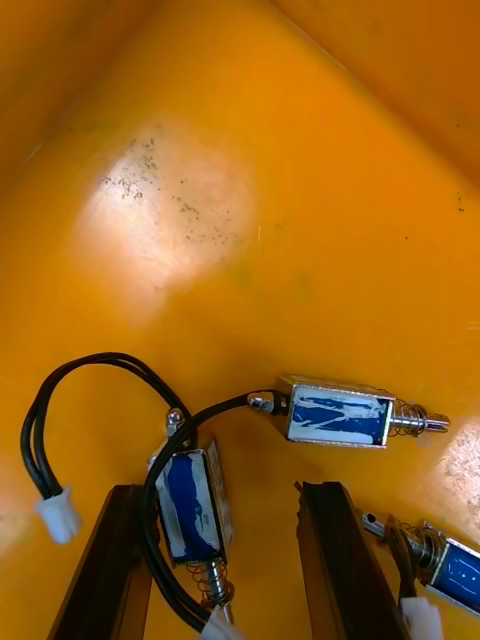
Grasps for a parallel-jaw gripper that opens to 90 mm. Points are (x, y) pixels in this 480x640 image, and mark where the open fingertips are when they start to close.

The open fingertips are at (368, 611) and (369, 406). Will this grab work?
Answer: No

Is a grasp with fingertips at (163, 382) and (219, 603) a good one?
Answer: Yes

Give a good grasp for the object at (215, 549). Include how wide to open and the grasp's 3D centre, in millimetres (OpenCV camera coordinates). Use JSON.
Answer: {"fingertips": [[159, 401], [238, 583]], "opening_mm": 58, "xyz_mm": [-9, 52, 110]}

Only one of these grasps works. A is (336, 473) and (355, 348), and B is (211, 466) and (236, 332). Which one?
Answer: A

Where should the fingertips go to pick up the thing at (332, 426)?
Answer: [[341, 476], [357, 345]]

